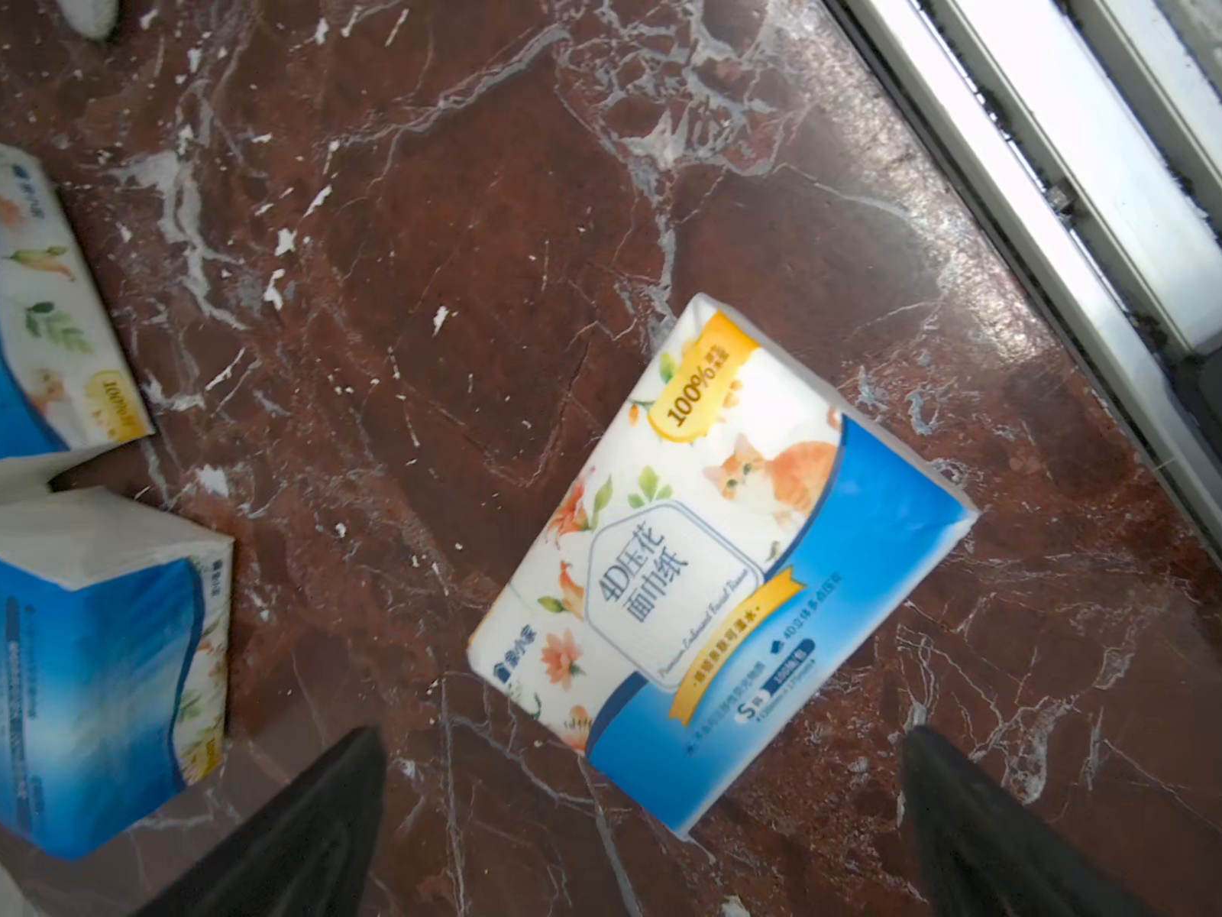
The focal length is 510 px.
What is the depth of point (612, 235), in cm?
20.2
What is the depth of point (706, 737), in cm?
14.8
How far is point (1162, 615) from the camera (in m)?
0.183
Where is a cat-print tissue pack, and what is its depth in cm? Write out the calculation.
Pixel: (751, 523)
Endpoints: (567, 743), (842, 399)
Span in the image = sqrt((842 - 567)^2 + (743 - 399)^2) = 440 px
Actual span: about 12.5 cm
Distance from the camera = focal length * actual span / span in the image = 510 * 12.5 / 440 = 14.5 cm
